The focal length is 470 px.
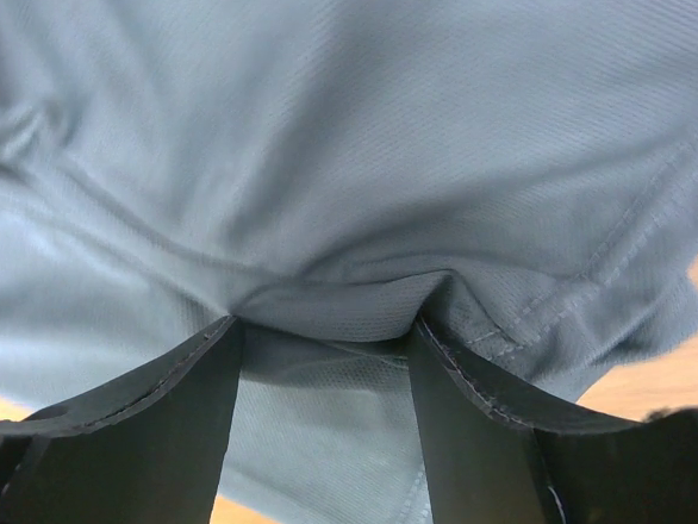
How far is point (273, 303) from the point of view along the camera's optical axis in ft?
0.474

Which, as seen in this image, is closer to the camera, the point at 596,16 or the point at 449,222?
the point at 596,16

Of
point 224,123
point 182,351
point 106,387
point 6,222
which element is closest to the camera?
point 106,387

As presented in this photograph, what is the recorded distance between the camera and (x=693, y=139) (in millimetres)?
114

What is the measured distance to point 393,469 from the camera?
16.7 cm

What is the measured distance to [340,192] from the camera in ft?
0.421

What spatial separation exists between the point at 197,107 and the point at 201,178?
0.020m

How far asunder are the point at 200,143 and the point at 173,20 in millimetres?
32

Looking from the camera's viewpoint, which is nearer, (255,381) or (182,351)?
(182,351)

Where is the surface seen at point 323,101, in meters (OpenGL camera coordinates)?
(-0.007, 0.041, -0.122)

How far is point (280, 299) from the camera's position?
0.472 ft

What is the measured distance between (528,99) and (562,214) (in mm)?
31

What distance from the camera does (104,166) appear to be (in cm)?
14.0

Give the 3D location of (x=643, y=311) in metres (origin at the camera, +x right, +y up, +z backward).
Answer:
(0.080, -0.013, -0.129)

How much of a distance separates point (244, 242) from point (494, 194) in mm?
73

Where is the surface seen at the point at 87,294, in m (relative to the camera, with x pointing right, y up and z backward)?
(-0.089, -0.011, -0.158)

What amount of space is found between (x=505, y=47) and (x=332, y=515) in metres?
0.167

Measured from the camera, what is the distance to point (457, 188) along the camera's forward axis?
0.123m

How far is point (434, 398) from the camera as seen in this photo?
0.108 m

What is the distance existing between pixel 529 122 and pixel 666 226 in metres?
0.045

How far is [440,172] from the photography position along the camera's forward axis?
12.3 cm

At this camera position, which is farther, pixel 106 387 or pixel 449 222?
pixel 449 222

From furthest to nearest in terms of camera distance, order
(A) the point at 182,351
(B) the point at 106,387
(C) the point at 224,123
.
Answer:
1. (C) the point at 224,123
2. (A) the point at 182,351
3. (B) the point at 106,387
